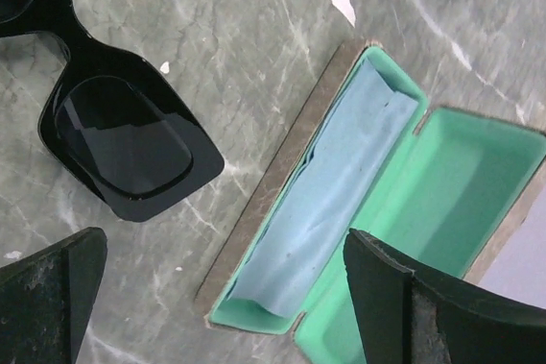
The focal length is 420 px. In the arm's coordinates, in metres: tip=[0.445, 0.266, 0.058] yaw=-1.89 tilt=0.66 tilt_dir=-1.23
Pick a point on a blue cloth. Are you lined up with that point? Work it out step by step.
Blue cloth: pixel (319, 206)
Spot straight below the gripper: (170, 188)
Offset right in the picture ≈ 0.080 m
Offset up in the picture ≈ -0.027 m
Picture right, in the arm's axes = (cos(yaw), sin(yaw)) = (cos(-1.89), sin(-1.89)) = (-0.314, -0.949)
Picture up, in the arm's axes = (-sin(yaw), cos(yaw)) = (0.949, -0.314)
Move = offset right × picture right + offset up × picture up = 0.080 × (-0.314, -0.949) + (-0.027) × (0.949, -0.314) = (-0.051, -0.067) m
Goal = tip + move = (0.445, 0.266) + (-0.051, -0.067) = (0.394, 0.199) m
Length of the move = √((-0.051)² + (-0.067)²) = 0.084 m
Lined up (within 0.02 m)? 0.084 ≥ 0.02, so no
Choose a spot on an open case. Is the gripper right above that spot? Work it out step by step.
Open case: pixel (488, 168)
Spot straight below the gripper: (170, 188)
Offset right in the picture ≈ 0.135 m
Offset up in the picture ≈ 0.003 m
Picture right, in the arm's axes = (cos(yaw), sin(yaw)) = (cos(-1.89), sin(-1.89)) = (-0.314, -0.949)
Picture up, in the arm's axes = (-sin(yaw), cos(yaw)) = (0.949, -0.314)
Move = offset right × picture right + offset up × picture up = 0.135 × (-0.314, -0.949) + 0.003 × (0.949, -0.314) = (-0.040, -0.129) m
Goal = tip + move = (0.445, 0.266) + (-0.040, -0.129) = (0.405, 0.137) m
Length of the move = √((-0.040)² + (-0.129)²) = 0.135 m
Lined up (within 0.02 m)? 0.135 ≥ 0.02, so no
